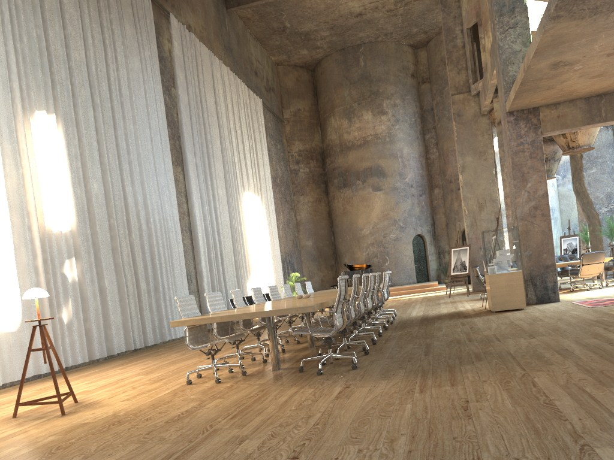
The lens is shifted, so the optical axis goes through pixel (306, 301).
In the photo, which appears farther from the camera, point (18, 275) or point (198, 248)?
point (198, 248)

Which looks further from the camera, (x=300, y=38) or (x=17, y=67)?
(x=300, y=38)

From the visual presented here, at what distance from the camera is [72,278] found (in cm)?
919

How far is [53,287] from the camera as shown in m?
8.65

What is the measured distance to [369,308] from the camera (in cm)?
855

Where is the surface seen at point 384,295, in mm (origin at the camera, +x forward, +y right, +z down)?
(10868, 1589, -115)

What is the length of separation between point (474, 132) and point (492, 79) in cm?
333

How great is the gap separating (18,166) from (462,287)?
18.1 m

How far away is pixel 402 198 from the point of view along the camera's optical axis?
2440cm

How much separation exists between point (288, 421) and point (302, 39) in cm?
2276

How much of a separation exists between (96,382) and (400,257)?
18952mm

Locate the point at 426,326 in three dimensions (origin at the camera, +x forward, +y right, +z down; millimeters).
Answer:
(8982, 2029, 436)

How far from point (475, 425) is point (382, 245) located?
21.7m

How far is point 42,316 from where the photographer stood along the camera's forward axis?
8.46m

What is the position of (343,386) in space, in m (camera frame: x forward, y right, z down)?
(4.86, 0.33, 0.79)

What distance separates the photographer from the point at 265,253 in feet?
65.3

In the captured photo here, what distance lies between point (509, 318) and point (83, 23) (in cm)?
977

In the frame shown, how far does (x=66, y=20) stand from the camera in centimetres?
982

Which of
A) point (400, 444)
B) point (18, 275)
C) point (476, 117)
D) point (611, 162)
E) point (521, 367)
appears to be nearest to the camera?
point (400, 444)

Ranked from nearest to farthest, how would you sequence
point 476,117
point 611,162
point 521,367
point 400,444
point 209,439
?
1. point 400,444
2. point 209,439
3. point 521,367
4. point 611,162
5. point 476,117

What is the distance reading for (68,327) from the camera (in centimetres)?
900

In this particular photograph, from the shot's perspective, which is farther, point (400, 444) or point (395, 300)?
point (395, 300)

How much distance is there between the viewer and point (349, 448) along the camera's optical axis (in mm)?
3063
